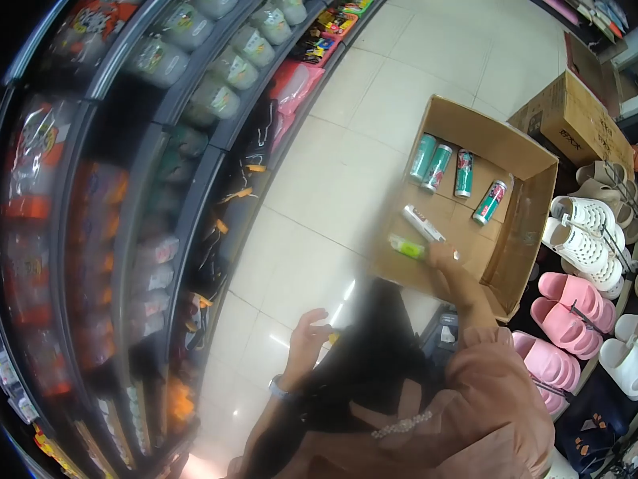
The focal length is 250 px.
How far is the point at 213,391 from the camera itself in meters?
1.516

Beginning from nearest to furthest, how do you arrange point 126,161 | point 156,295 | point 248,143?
point 126,161
point 156,295
point 248,143

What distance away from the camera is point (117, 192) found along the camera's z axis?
61.0 centimetres

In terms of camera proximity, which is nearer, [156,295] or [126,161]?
[126,161]

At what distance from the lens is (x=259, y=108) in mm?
1076

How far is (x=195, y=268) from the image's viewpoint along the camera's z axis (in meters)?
1.220

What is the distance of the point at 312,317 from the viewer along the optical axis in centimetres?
45.4

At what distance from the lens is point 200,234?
116.2 centimetres

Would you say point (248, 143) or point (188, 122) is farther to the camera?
point (248, 143)

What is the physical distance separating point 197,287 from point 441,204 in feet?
4.195

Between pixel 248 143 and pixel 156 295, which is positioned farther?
pixel 248 143

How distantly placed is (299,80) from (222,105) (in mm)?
483

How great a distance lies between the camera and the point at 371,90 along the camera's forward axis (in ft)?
4.102

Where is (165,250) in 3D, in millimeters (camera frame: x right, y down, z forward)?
(-645, 37, 880)

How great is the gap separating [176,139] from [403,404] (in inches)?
39.43

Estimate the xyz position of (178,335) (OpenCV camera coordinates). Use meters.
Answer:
(-0.848, 0.554, 1.213)

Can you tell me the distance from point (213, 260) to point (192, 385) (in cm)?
103.4

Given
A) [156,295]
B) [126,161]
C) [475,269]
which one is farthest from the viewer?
[156,295]

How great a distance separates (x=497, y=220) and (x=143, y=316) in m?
1.503

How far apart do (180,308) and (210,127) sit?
93.3cm

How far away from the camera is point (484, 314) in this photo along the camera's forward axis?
0.983 ft

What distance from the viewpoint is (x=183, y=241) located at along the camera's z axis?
975 mm

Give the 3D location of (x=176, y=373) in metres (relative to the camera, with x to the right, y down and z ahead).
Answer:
(-0.955, 0.853, 1.240)
